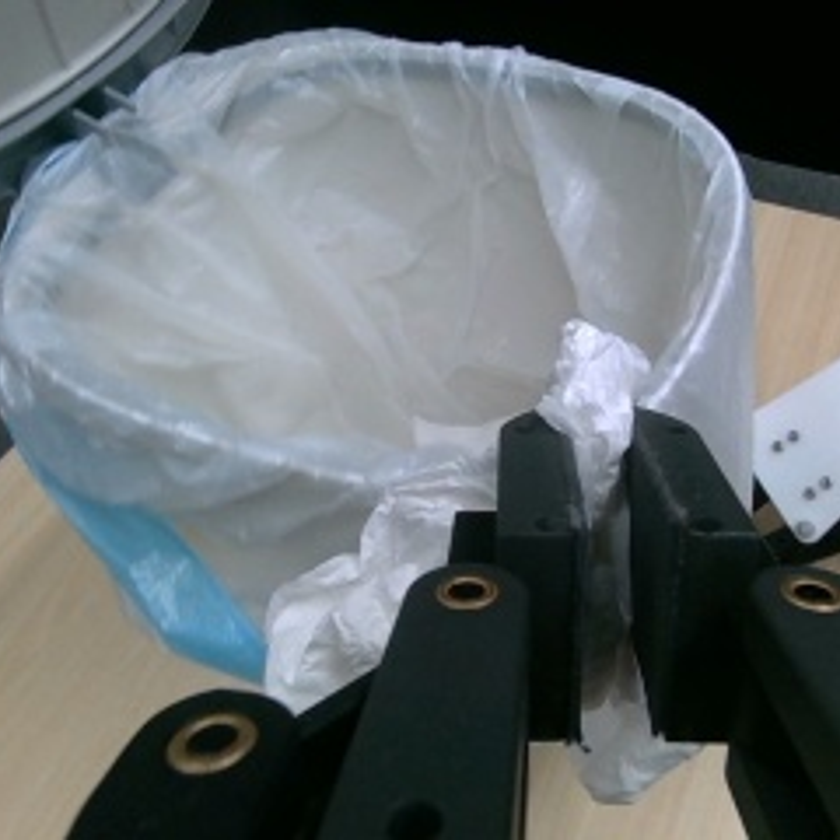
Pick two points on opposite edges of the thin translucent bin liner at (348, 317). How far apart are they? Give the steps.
Actual size ≈ 22.6 cm
Opposite edges: (18, 449), (737, 164)
Size in the image = √((737 − 18)² + (449 − 164)²) = 773 px
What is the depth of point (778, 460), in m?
0.294
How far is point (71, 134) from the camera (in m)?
0.246
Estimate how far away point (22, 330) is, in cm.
20.5
